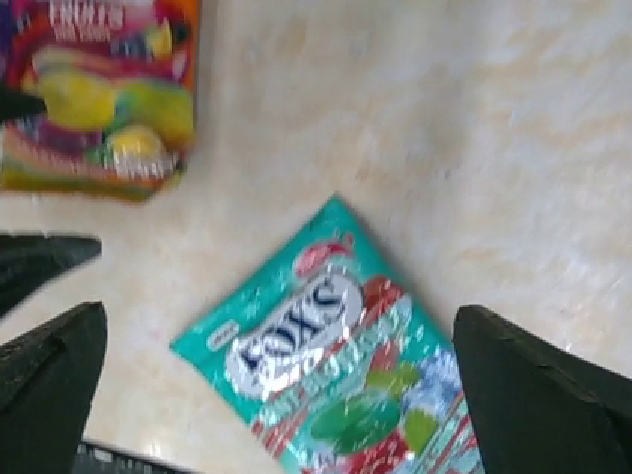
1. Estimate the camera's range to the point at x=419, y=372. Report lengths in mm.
309
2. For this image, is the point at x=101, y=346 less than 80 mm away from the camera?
no
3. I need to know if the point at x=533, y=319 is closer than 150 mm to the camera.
no
